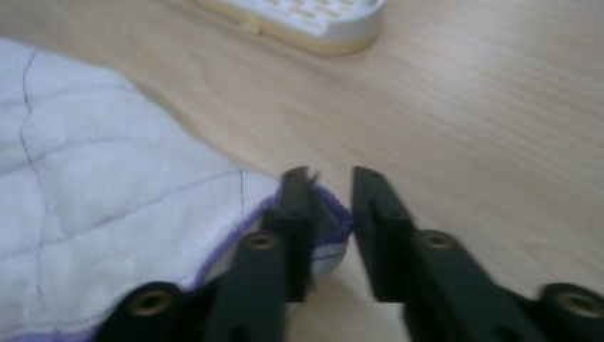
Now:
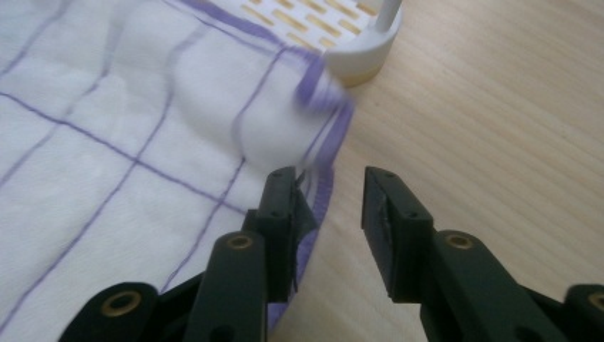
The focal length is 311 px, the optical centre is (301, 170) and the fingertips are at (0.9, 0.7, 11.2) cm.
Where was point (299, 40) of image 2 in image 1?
[310, 23]
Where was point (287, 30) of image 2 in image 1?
[300, 18]
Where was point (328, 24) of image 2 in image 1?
[331, 11]
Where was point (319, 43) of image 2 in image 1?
[325, 23]
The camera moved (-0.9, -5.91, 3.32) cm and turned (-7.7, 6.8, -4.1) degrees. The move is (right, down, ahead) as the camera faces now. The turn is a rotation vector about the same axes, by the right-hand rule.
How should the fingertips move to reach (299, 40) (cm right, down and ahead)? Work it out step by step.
Same point in image 1: (310, 23)
Lens distortion: small
Corrected for the turn = (310, 23) rotated by (7.7, -6.8, 4.1) degrees = (285, -32)
Parallax in y = -32 − 40 = -72 px
Pixels from centre = -32 − 170 = -202 px
Depth = (focal length × move down − pixels from centre × move ahead) / parallax = (311 × (-5.91) − (-202) × 3.32) / (-72) = (-1838.01 − (-670.64)) / (-72) = -1167.37 / (-72) = 16.2 cm
Right of the camera = (x − centre x) × depth / focal length = (299 − 301) × 16.2 / 311 = -0.1 cm
Down from the camera = (y − centre y) × depth / focal length = (40 − 170) × 16.2 / 311 = -6.8 cm
Offset = (right, down, depth) − fingertips = (-0.1, -6.8, 16.2) − (0.9, 0.7, 11.2) = (-1.0, -7.5, 5.0) cm
Is that point where the fingertips would close? no
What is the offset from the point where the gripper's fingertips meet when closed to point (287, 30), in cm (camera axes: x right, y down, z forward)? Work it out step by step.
Same point in image 1: (300, 18)
Lens distortion: small
Corrected for the turn = (300, 18) rotated by (7.7, -6.8, 4.1) degrees = (275, -40)
Parallax in y = -40 − 30 = -70 px
Pixels from centre = -40 − 170 = -210 px
Depth = (focal length × move down − pixels from centre × move ahead) / parallax = (311 × (-5.91) − (-210) × 3.32) / (-70) = (-1838.01 − (-697.2)) / (-70) = -1140.81 / (-70) = 16.3 cm
Right of the camera = (x − centre x) × depth / focal length = (287 − 301) × 16.3 / 311 = -0.7 cm
Down from the camera = (y − centre y) × depth / focal length = (30 − 170) × 16.3 / 311 = -7.3 cm
Offset = (right, down, depth) − fingertips = (-0.7, -7.3, 16.3) − (0.9, 0.7, 11.2) = (-1.6, -8.0, 5.1) cm
Is that point where the fingertips would close? no
